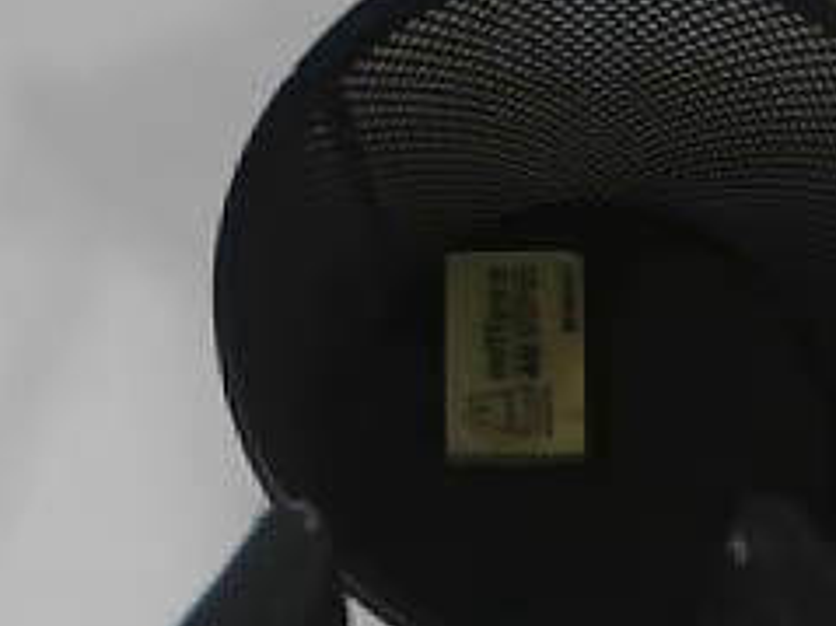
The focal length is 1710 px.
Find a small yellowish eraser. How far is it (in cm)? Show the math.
Location: (519, 354)
Edge pixels: (514, 253), (514, 463)
Span in pixels = 463 - 253 = 210 px
True span ~ 3.3 cm
Distance from the camera = focal length * true span / span in pixels = 1710 * 3.3 / 210 = 26.9 cm
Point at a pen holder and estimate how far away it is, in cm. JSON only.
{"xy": [722, 421], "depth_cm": 26.9}
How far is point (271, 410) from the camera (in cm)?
18.1
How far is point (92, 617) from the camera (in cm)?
26.7
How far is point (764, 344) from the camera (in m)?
0.27
